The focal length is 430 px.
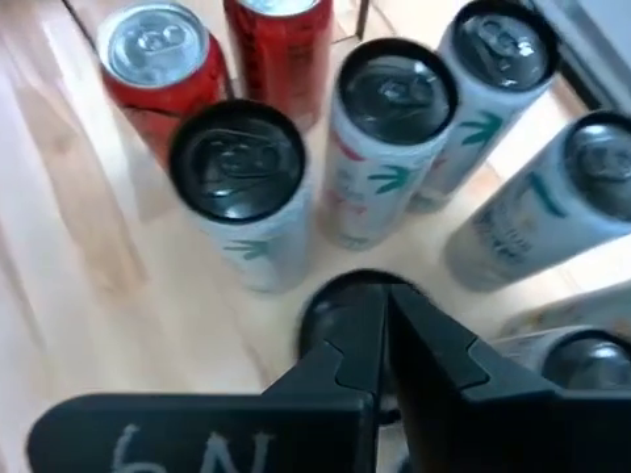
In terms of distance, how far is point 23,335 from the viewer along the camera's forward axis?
341 millimetres

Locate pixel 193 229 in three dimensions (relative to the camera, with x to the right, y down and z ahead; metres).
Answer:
(-0.101, -0.006, 0.369)

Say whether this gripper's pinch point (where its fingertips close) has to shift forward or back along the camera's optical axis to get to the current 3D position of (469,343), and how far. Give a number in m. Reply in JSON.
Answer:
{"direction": "back", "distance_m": 0.037}

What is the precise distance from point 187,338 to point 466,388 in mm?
314

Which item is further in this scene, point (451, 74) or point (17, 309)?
point (17, 309)

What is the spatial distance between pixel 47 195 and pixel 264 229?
0.967ft

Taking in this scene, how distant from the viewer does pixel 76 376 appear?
332 millimetres

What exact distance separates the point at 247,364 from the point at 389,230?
5.99 inches

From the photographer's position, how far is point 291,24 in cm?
23.5

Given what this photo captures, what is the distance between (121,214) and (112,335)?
9.9cm

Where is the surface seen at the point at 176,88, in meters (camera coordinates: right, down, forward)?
(-0.068, -0.074, 0.219)

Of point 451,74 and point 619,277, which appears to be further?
point 619,277

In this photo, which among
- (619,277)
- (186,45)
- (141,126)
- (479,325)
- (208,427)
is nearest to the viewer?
(208,427)

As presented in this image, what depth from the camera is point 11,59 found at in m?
0.417

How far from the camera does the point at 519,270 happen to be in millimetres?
240

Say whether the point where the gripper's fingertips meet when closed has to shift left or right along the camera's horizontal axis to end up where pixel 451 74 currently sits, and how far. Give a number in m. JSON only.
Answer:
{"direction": "right", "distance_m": 0.039}

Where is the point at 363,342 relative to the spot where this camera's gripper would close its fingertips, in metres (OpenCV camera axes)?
(-0.012, 0.000, -0.035)

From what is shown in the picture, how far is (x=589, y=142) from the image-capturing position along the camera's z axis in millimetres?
175

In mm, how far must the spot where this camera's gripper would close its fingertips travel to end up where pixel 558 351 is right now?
86

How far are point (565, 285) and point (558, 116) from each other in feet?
0.582

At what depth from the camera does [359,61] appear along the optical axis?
18.4 cm

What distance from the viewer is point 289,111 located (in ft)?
1.009

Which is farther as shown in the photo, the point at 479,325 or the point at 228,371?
the point at 228,371

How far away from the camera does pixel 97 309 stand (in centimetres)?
34.8

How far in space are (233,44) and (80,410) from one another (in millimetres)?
265

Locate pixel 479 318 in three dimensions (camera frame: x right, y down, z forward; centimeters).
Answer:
(12.2, 6.1, 30.8)

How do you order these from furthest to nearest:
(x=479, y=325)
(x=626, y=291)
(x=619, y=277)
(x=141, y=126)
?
(x=619, y=277) > (x=479, y=325) > (x=141, y=126) > (x=626, y=291)
